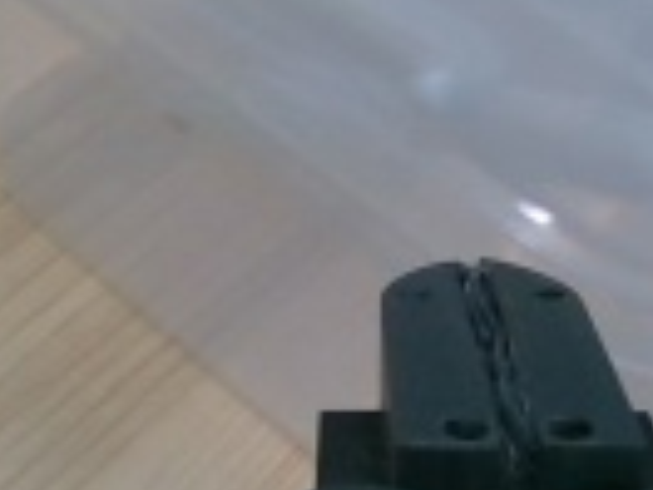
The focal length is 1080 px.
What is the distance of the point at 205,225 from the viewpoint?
0.192 meters

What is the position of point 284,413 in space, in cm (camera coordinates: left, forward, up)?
(0.8, 21.5, -3.4)

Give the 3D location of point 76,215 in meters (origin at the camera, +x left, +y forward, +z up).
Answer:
(0.052, 0.227, 0.006)

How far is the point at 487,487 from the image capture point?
0.262 ft

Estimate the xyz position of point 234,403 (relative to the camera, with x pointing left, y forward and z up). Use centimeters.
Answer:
(1.9, 22.5, -3.3)

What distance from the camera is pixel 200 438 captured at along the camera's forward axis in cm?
22.0

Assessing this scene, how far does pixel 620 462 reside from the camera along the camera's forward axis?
7.9 centimetres

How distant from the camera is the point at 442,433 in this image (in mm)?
82

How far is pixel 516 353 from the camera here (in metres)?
0.092

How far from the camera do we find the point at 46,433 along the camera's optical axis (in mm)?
219

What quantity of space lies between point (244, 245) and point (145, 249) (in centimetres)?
3.5

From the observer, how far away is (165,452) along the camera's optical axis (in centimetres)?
21.8

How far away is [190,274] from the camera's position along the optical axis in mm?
208
